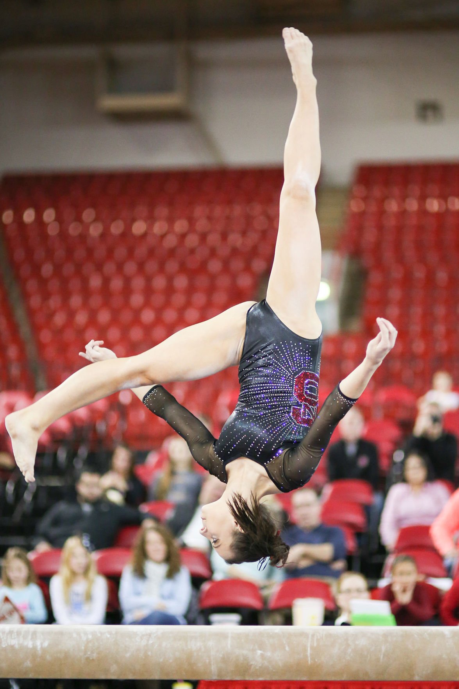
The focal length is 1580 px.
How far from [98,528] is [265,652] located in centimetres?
600

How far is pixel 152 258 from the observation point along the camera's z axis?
2212cm

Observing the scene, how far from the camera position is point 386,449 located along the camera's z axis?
13992 millimetres

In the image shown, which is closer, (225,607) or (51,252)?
(225,607)

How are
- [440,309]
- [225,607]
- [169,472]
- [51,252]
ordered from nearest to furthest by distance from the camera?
[225,607] < [169,472] < [440,309] < [51,252]

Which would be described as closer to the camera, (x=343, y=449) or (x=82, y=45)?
(x=343, y=449)

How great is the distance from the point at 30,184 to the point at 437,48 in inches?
267

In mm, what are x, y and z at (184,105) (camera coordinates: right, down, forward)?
(-691, -3699, 24484)

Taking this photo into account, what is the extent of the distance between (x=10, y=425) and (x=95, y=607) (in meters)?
3.39

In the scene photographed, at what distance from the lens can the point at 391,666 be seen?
5141mm

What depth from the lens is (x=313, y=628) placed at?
5.21 meters

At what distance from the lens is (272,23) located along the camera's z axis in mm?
24969

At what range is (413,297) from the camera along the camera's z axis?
1936cm

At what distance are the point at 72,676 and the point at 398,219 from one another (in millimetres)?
17373

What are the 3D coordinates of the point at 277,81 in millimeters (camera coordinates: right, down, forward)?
(779, -4263, 25578)

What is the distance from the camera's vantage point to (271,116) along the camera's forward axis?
1008 inches

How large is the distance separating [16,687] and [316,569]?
247cm

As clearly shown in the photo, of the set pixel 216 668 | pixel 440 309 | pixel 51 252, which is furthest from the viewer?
pixel 51 252

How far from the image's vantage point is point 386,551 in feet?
37.1

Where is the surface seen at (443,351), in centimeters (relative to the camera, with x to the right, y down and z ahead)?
(242, 8, 1780)

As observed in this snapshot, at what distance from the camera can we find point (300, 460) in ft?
18.7

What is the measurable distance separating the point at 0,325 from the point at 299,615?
1217 centimetres

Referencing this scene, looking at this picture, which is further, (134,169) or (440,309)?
(134,169)
